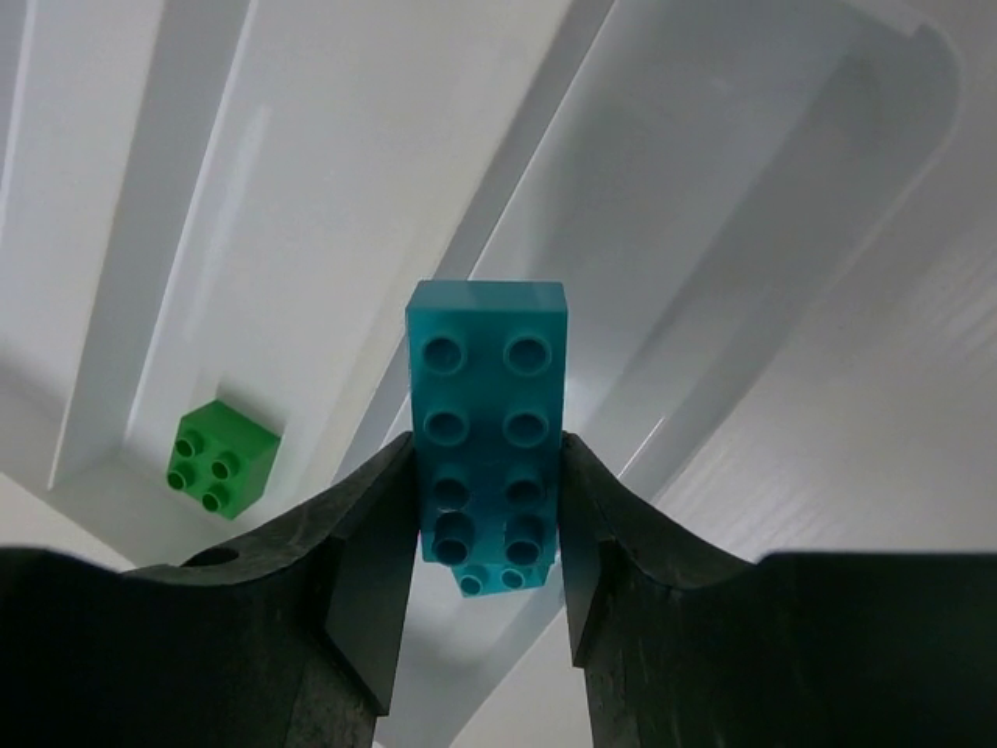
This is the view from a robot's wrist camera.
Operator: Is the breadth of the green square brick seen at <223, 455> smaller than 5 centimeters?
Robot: Yep
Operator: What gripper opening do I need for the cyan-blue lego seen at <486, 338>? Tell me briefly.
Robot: The cyan-blue lego seen at <486, 338> is roughly 2.9 centimeters across.
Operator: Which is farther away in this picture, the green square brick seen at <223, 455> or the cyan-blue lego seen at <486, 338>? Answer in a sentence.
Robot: Between the green square brick seen at <223, 455> and the cyan-blue lego seen at <486, 338>, the object deeper in the scene is the green square brick.
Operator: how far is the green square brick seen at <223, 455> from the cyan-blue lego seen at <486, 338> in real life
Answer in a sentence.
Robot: The cyan-blue lego seen at <486, 338> and the green square brick seen at <223, 455> are 15.1 centimeters apart.
